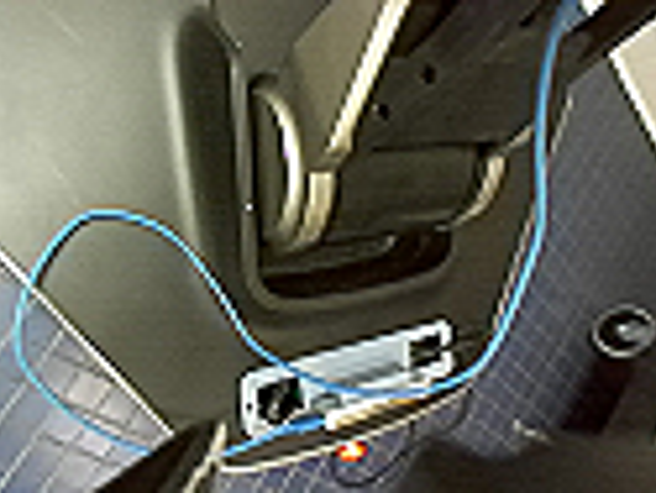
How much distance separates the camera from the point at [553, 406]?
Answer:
~1.160 metres
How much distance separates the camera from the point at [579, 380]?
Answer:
~1.205 metres
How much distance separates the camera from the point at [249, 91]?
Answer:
~0.314 metres
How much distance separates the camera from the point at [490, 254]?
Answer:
~0.482 metres
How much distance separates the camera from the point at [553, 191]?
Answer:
~1.061 metres
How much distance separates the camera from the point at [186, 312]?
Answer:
~0.326 metres
